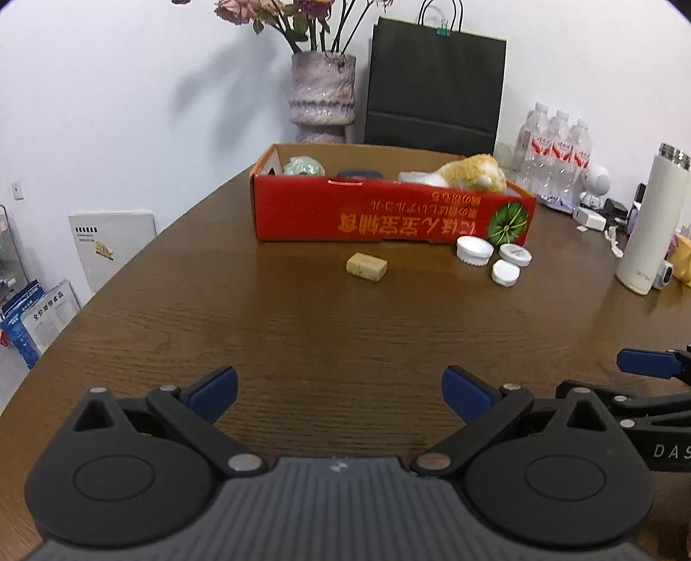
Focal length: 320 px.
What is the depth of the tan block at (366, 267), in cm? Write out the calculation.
Actual size ≈ 3.6 cm
Edge pixels: (347, 261), (385, 273)
Apparent size = √((385 − 347)² + (273 − 261)²) = 40 px
Depth = focal length × actual size / apparent size = 320 × 3.6 / 40 = 28.8 cm
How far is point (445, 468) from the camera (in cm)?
5.7
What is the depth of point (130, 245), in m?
0.850
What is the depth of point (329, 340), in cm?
22.4
